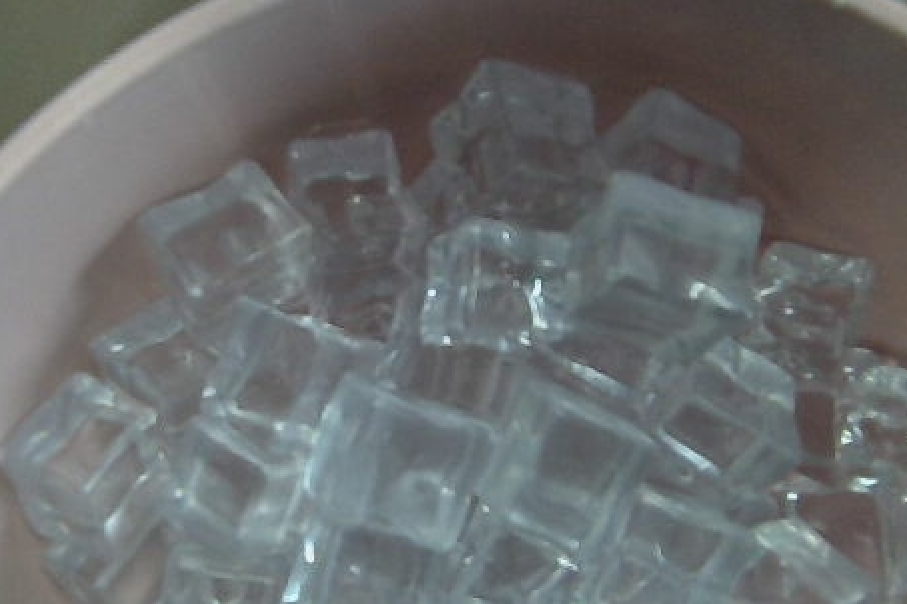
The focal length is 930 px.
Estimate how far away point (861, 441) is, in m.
0.167
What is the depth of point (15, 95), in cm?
20.2
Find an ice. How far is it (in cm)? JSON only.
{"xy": [397, 463], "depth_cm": 15.8}
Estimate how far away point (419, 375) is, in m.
0.158
